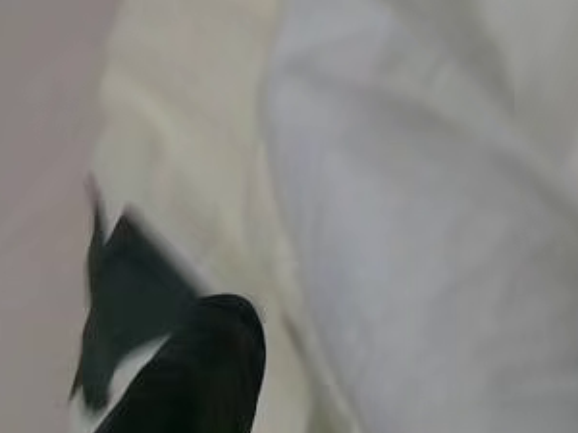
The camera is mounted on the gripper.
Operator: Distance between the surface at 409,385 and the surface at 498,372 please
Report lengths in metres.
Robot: 0.011 m
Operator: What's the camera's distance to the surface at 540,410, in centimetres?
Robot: 8.0 cm
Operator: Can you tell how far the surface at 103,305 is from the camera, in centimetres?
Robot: 27.2 cm
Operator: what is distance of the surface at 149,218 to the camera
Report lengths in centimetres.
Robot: 28.9 cm
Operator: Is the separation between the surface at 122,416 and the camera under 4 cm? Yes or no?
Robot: no
